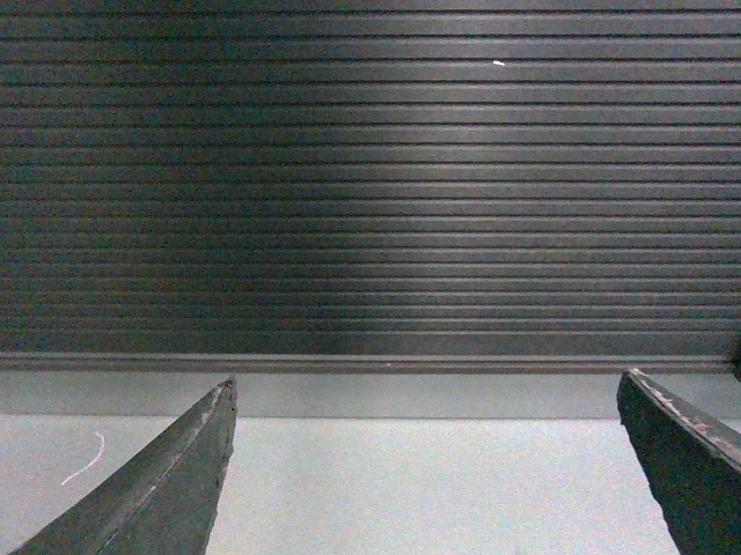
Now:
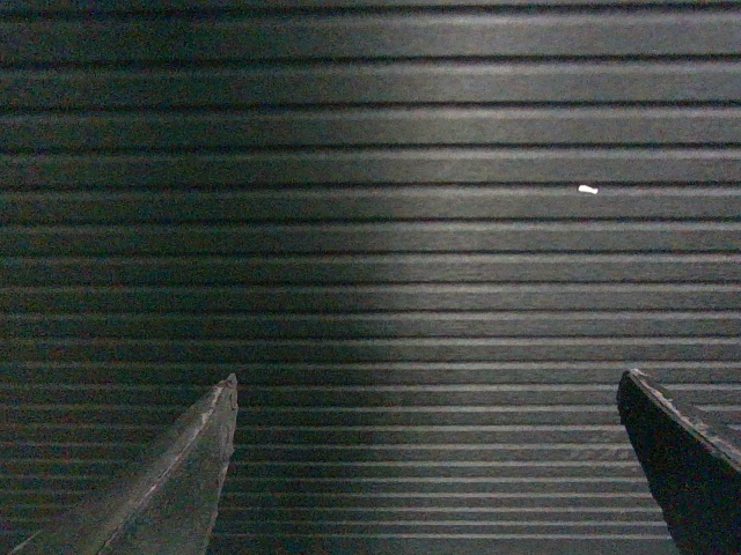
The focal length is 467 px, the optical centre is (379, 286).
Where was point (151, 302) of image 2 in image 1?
[254, 175]
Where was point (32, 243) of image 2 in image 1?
[193, 138]
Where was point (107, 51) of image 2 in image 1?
[249, 32]
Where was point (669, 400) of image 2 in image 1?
on the gripper
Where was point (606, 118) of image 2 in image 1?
[499, 67]
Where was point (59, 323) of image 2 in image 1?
[200, 189]
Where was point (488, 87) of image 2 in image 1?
[438, 50]
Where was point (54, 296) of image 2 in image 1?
[200, 172]
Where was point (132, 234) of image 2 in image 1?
[249, 132]
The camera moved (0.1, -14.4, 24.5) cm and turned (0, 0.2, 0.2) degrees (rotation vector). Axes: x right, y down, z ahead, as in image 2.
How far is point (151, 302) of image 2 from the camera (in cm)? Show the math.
Same point in image 1: (254, 175)
Lens distortion: small
Corrected for the turn = (254, 175) rotated by (0, -0.2, -0.2) degrees = (252, 175)
Parallax in y = 175 - 302 = -127 px
Pixels from centre = 175 - 286 = -111 px
Depth = (focal length * move down - pixels from centre * move ahead) / parallax = (467 * (-14.4) - (-111) * 24.5) / (-127) = (-6724.8 - (-2719.5)) / (-127) = -4005.3 / (-127) = 31.5 cm
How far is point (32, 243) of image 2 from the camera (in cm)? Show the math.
Same point in image 1: (193, 138)
Lens distortion: small
Corrected for the turn = (193, 138) rotated by (0, -0.2, -0.2) degrees = (191, 138)
Parallax in x = 191 - 32 = 159 px
Pixels from centre = 191 - 379 = -188 px
Depth = (focal length * move right - pixels from centre * move ahead) / parallax = (467 * 0.1 - (-188) * 24.5) / 159 = (46.7 - (-4606)) / 159 = 4652.7 / 159 = 29.3 cm
